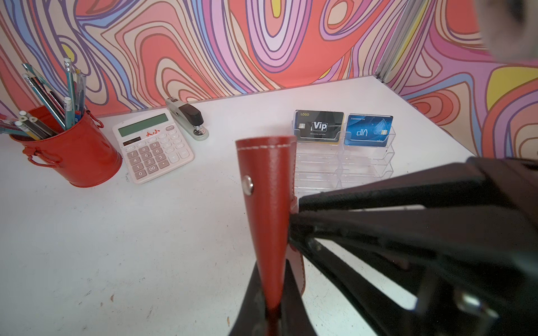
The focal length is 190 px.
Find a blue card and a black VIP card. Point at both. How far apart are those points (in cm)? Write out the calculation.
Blue card: at (368, 131), depth ≈ 36.6 cm
Black VIP card: at (319, 126), depth ≈ 35.6 cm
Difference in the image plane ≈ 9.8 cm
Depth difference = 36.6 − 35.6 = 1.0 cm
Total distance = √(difference in the image plane² + depth difference²) = √(9.8² + 1.0²) = 9.9 cm
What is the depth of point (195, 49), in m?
0.486
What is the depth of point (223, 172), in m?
0.399
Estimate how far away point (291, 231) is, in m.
0.100
